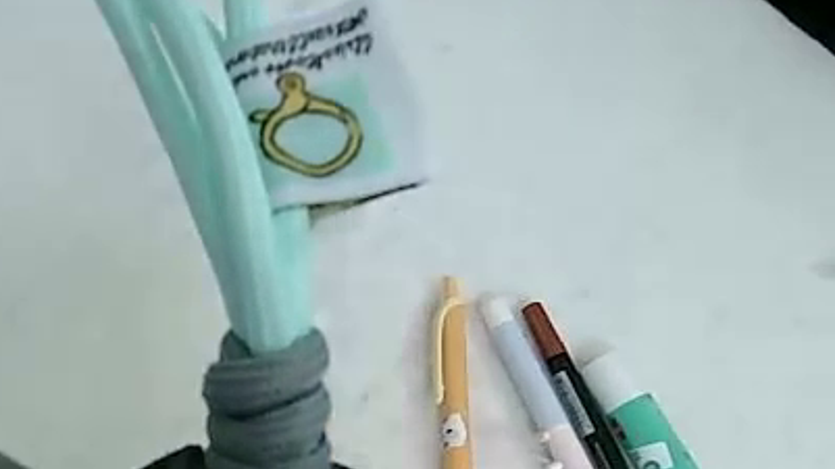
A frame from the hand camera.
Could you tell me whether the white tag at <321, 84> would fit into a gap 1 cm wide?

No

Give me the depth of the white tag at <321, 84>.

Around 125 mm.

